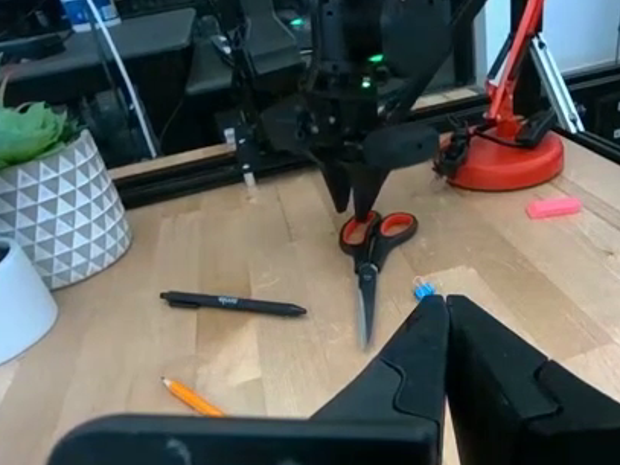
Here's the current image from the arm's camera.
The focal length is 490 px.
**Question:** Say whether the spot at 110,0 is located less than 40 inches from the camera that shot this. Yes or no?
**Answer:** No

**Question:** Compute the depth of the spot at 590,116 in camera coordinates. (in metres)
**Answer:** 0.715 metres

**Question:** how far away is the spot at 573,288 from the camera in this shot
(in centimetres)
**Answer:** 36.3 centimetres

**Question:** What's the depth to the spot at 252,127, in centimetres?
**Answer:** 73.3 centimetres

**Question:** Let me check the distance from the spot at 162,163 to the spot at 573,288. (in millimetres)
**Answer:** 617 millimetres

